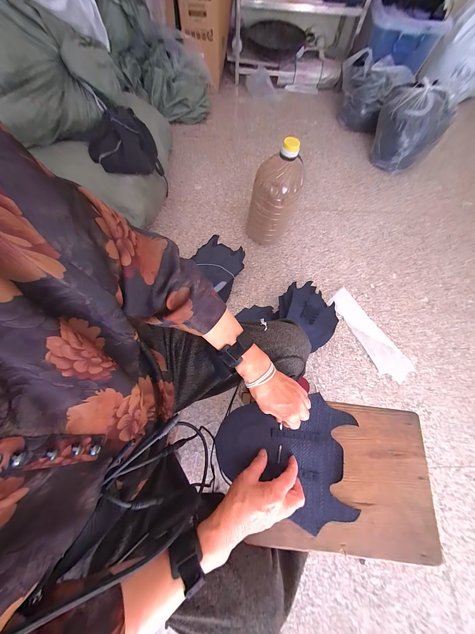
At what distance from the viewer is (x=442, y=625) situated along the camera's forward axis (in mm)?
589

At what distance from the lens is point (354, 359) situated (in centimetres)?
84.1

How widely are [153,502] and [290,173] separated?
2.939ft

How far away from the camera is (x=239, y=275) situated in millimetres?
935

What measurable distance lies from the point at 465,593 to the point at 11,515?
1.18m

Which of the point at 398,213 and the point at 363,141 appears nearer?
the point at 398,213

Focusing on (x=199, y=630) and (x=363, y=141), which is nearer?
(x=199, y=630)

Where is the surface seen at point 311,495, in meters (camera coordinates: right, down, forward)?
(0.125, 0.303, 0.349)

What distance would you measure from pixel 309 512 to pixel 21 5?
1672 millimetres

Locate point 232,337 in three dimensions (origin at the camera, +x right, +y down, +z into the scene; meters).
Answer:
(-0.008, 0.031, 0.317)

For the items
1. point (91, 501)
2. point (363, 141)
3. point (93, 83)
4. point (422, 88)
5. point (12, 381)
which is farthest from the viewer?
point (363, 141)

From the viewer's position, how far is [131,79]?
1.13m

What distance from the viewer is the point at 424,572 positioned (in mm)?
624

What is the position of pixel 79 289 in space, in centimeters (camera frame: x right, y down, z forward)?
(-13.0, -2.3, 16.9)

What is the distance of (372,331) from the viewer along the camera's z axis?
869mm

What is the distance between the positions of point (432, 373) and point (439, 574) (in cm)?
61.9

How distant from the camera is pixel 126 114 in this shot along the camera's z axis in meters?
0.85

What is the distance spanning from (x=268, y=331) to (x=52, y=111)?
1178 millimetres

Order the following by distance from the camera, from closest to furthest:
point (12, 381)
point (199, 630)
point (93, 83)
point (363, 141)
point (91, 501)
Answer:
point (12, 381) < point (91, 501) < point (199, 630) < point (93, 83) < point (363, 141)

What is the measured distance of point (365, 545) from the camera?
0.33 m

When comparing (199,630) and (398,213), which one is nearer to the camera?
(199,630)

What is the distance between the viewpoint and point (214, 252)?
0.86m

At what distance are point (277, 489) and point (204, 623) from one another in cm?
17.8
